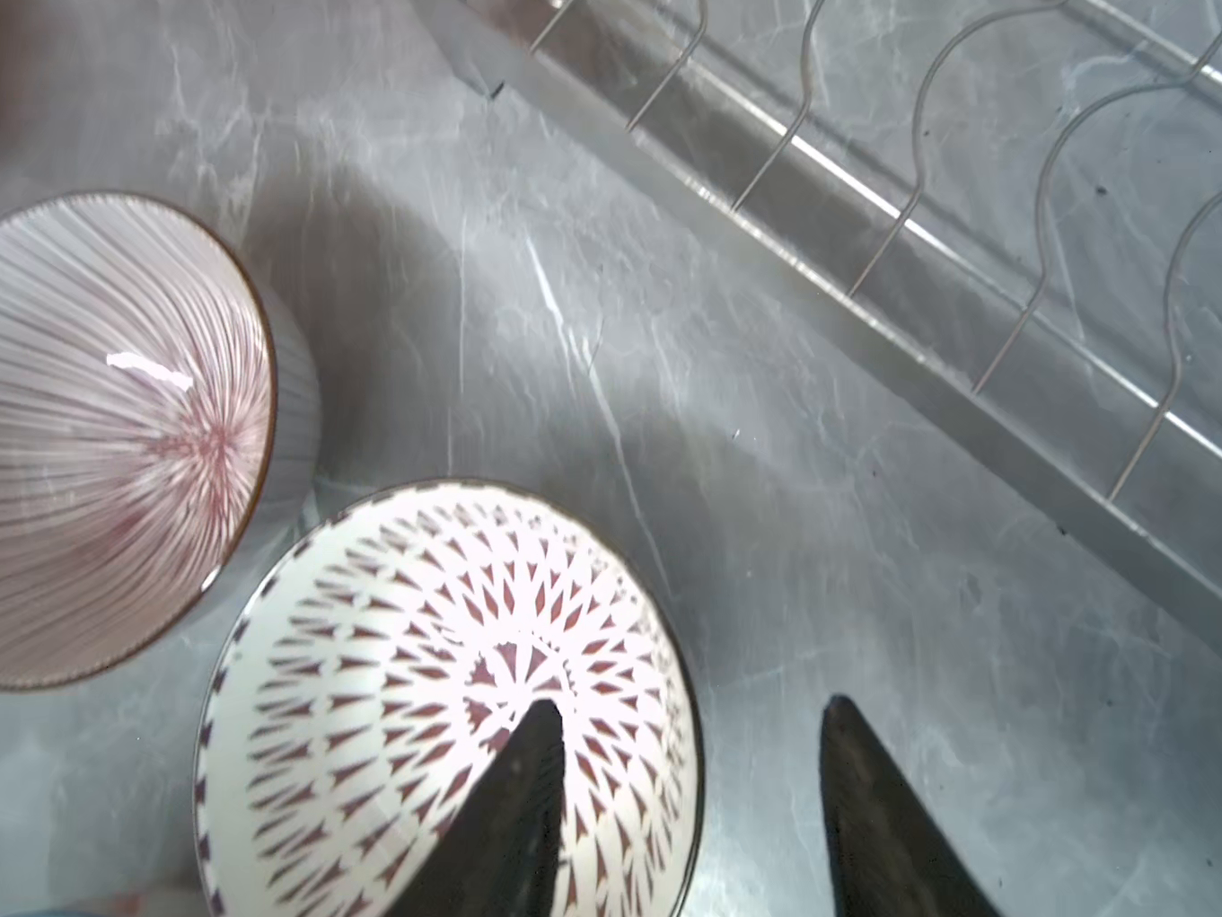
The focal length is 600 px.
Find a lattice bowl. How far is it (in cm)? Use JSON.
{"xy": [409, 655], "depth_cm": 17.6}
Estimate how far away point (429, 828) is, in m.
0.165
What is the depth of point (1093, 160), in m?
0.205
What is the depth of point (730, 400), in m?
0.200
